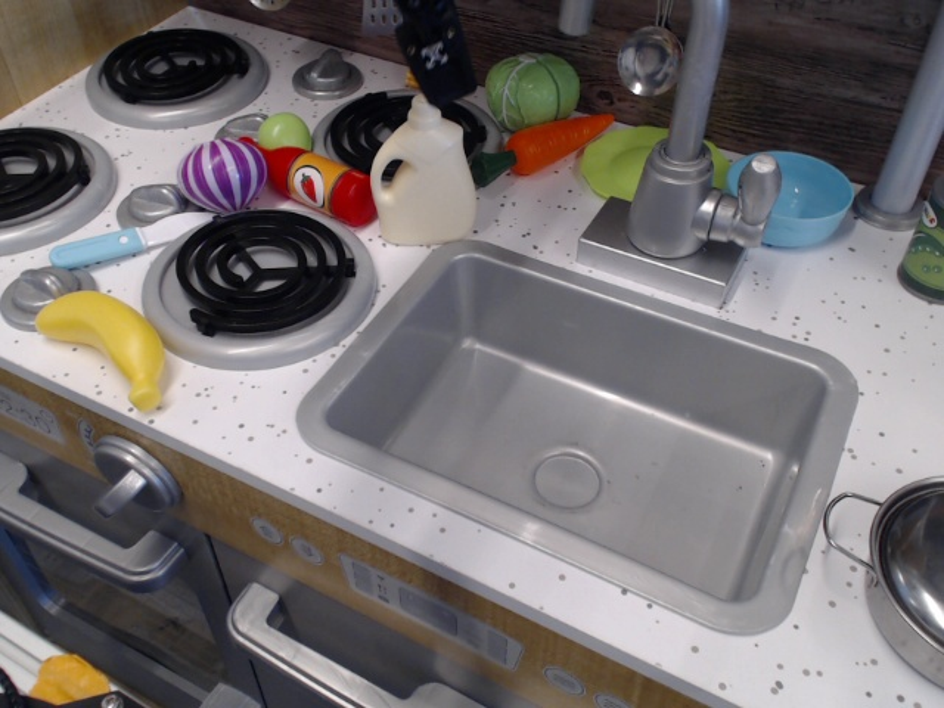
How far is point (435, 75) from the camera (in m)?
0.439
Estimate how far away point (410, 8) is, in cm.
39.2
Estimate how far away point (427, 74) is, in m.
0.437
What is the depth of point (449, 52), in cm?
42.0
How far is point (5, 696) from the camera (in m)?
0.265
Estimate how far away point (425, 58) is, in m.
0.411
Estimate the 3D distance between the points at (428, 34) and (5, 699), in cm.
30.6
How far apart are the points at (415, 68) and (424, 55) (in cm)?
1.5
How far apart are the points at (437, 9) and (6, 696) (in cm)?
32.1
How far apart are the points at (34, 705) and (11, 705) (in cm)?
0.7
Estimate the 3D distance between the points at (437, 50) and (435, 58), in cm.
0.4
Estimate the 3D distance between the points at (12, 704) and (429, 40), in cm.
30.5
